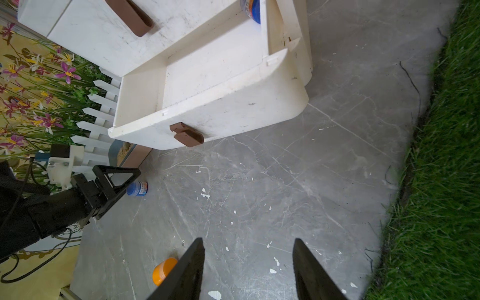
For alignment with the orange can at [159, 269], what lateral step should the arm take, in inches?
5.7 left

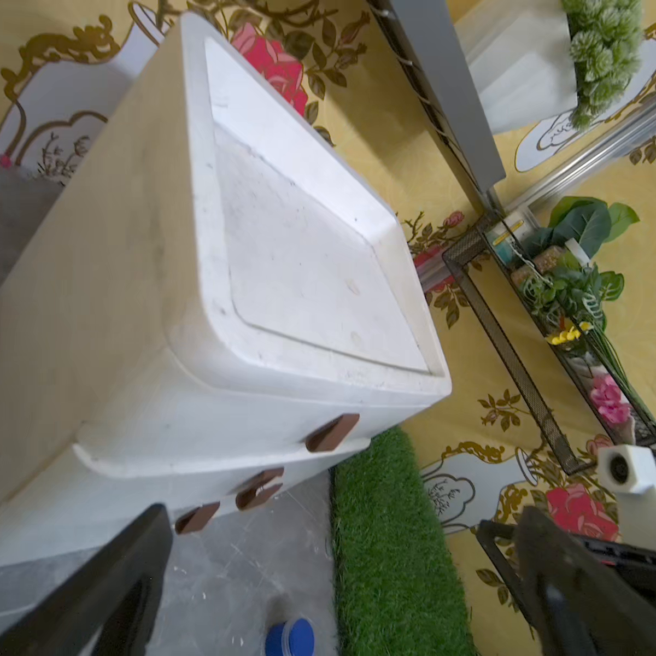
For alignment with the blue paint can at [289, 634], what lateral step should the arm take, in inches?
1.7 left

